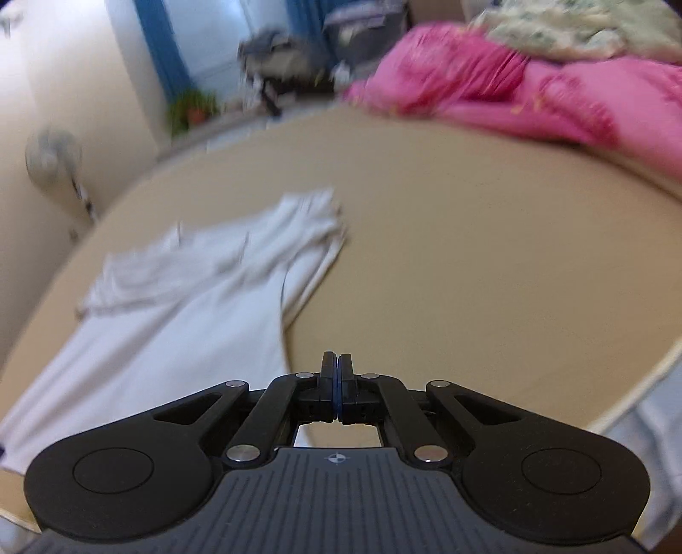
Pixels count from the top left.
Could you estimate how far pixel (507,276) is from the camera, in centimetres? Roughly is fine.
34 cm, roughly.
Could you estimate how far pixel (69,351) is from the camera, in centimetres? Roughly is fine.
45 cm, roughly.
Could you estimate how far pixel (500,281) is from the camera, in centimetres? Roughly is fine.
34 cm, roughly.
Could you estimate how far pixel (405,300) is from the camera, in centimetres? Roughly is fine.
36 cm, roughly.
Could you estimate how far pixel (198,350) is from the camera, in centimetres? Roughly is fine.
36 cm, roughly.
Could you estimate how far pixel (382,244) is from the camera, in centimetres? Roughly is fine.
45 cm, roughly.
